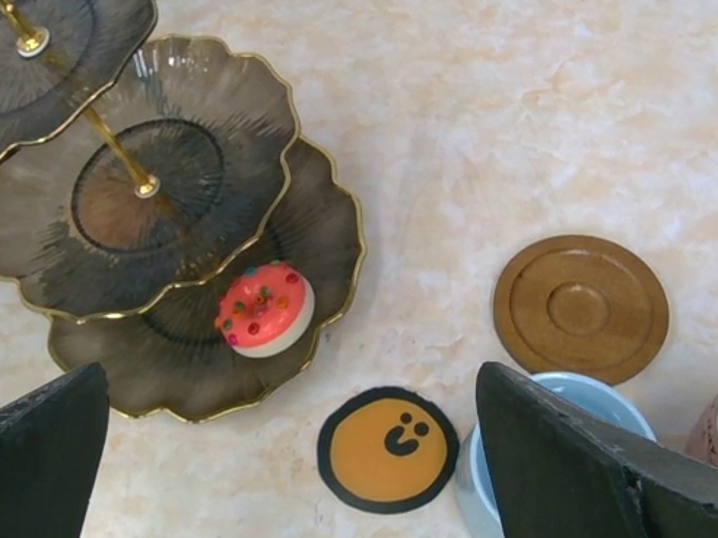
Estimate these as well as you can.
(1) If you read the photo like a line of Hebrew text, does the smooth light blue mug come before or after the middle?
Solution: Before
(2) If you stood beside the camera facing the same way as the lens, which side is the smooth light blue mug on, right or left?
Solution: Right
